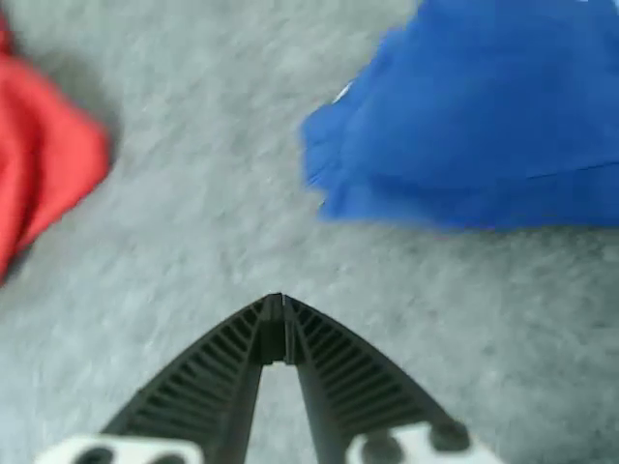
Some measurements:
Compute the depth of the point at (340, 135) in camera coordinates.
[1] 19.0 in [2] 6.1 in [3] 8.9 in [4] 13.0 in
[3] 8.9 in
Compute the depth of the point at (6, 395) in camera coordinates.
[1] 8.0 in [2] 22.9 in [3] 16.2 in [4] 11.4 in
[4] 11.4 in
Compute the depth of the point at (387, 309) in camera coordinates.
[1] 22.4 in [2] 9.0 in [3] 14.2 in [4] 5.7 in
[2] 9.0 in
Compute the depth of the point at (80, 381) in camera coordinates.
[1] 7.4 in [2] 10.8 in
[2] 10.8 in
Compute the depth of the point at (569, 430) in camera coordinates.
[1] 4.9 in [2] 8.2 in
[2] 8.2 in
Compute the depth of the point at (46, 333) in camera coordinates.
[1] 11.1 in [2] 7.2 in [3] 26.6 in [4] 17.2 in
[1] 11.1 in
